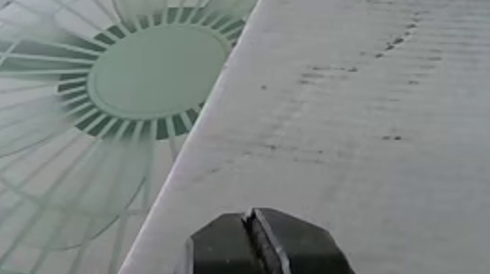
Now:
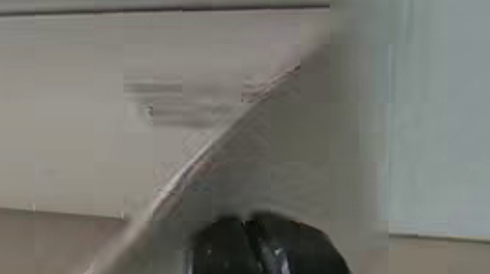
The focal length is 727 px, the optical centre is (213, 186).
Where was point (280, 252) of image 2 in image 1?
on the gripper
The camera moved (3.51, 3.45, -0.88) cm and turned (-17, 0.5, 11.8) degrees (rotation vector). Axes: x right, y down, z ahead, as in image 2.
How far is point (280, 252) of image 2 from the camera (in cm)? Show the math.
Same point in image 1: it moves with the camera, so can't triangulate
Depth by eye ≈ 7.9 cm
